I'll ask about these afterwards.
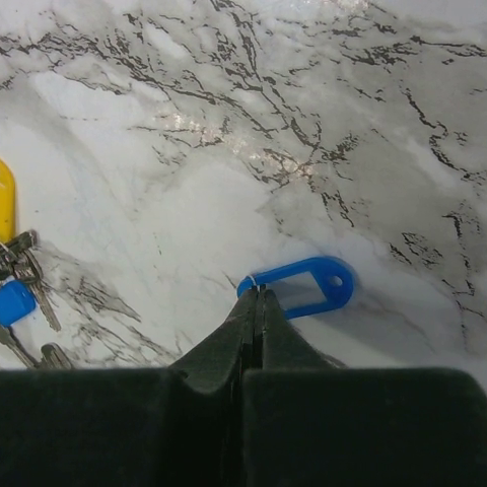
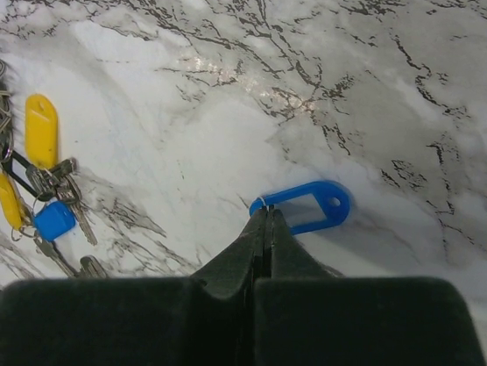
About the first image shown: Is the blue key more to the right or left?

Left

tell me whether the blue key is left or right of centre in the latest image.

Left

